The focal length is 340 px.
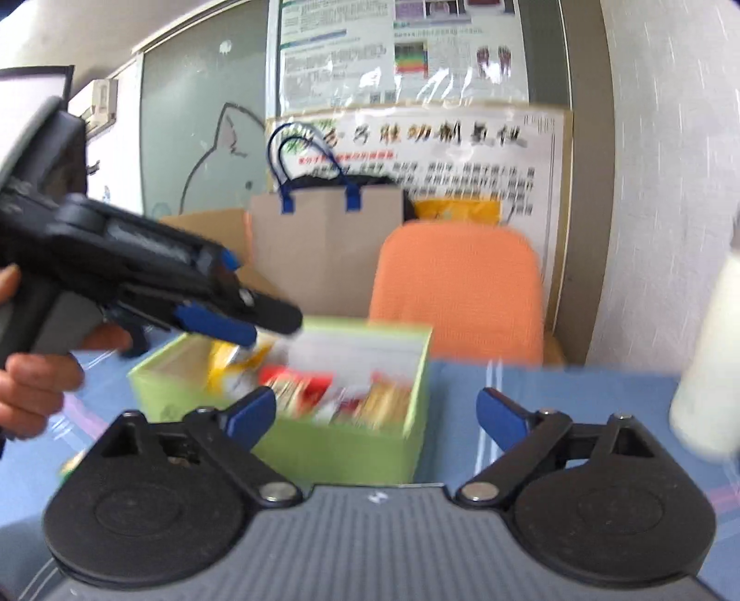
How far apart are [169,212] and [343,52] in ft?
3.51

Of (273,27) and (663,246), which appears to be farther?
(273,27)

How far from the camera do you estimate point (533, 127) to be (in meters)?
0.82

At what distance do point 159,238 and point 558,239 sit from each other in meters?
1.05

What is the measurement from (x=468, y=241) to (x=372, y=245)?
0.844 feet

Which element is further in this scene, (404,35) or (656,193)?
(404,35)

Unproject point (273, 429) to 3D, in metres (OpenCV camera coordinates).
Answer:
(-0.081, 0.089, 0.237)

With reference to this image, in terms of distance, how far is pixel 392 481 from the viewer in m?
0.23

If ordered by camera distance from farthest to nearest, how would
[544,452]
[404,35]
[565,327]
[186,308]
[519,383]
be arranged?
1. [565,327]
2. [404,35]
3. [519,383]
4. [186,308]
5. [544,452]

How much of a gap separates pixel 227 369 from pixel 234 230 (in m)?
0.67

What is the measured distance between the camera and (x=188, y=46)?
3.365 ft

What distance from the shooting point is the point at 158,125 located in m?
1.21

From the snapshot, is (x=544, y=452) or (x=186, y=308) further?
(x=186, y=308)

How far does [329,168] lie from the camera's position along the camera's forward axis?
1.05 meters

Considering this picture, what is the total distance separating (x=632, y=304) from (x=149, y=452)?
0.94 metres

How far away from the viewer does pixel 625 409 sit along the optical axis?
328 mm

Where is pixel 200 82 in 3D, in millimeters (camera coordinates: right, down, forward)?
(-776, -974, 1083)

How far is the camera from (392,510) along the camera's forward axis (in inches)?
2.02

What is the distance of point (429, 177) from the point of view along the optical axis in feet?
3.22

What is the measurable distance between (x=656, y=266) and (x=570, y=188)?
1.290 ft

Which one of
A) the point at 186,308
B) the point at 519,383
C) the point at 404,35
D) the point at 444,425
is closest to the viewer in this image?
the point at 186,308

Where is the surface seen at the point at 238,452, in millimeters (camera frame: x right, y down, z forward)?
(-32, 32, 68)

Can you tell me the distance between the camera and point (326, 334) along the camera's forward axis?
385mm
